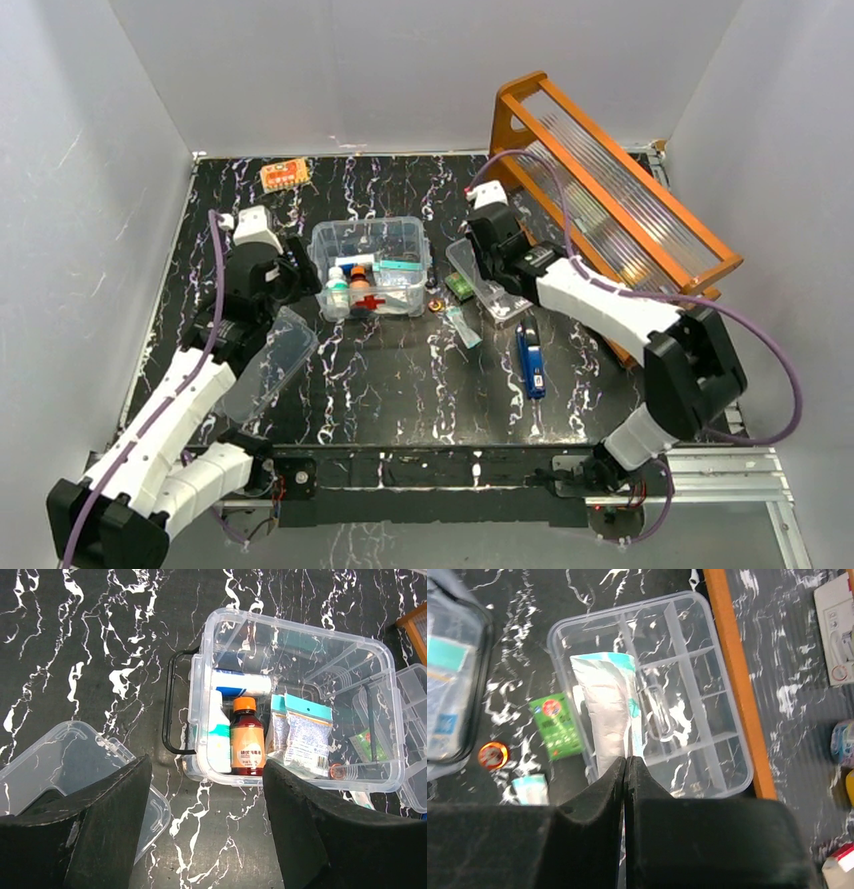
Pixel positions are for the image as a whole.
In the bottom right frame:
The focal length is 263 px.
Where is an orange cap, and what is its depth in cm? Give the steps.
Location: (492, 756)
Opposite edges: (493, 741), (493, 770)
Span in the image = 770 - 741 = 29 px
Actual span: about 2.6 cm
Distance = focal length * actual span / span in the image = 263 * 2.6 / 29 = 23.6 cm
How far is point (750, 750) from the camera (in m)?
0.268
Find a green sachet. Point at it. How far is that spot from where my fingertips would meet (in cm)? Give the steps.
Where the fingertips would meet: pixel (626, 761), depth: about 14.9 cm
Green sachet: pixel (554, 726), depth: about 23.3 cm
Forward = object depth - fingertip depth = 23.3 - 14.9 = 8.4 cm
Right of the fingertips: about -6.9 cm
Down from the fingertips: about -2.2 cm
Total distance = sqrt(forward^2 + right^2 + down^2) = sqrt(8.4^2 + (-6.9)^2 + (-2.2)^2) = 11.1 cm
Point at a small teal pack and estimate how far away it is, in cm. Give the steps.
Location: (530, 789)
Opposite edges: (514, 789), (548, 789)
Span in the image = 548 - 514 = 34 px
Actual span: about 3.1 cm
Distance = focal length * actual span / span in the image = 263 * 3.1 / 34 = 24.0 cm
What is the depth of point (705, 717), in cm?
26.2
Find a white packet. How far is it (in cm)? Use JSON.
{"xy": [604, 702], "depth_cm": 13.0}
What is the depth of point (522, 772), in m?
0.250
